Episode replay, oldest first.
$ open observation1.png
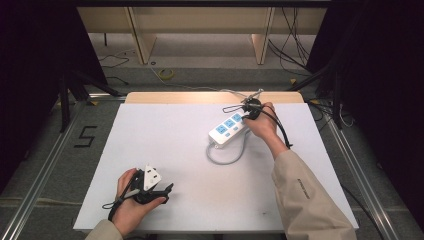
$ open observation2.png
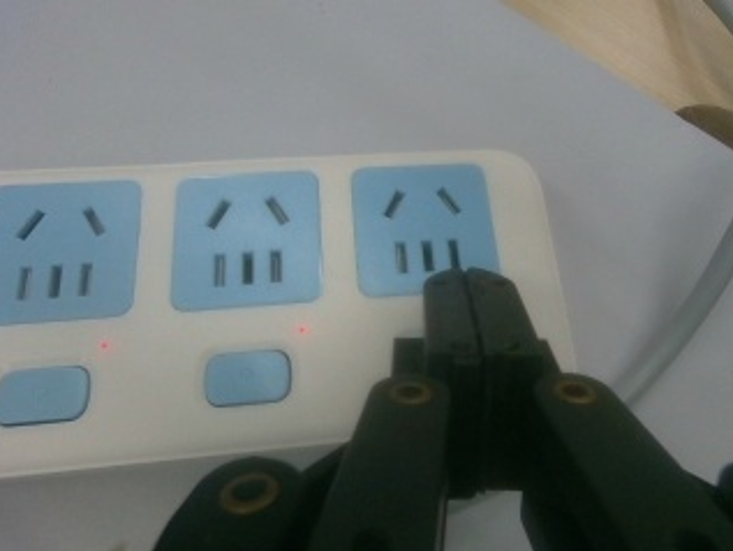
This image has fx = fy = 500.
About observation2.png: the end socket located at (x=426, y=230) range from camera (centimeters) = 12.4
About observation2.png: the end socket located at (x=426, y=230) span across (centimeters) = 3.5
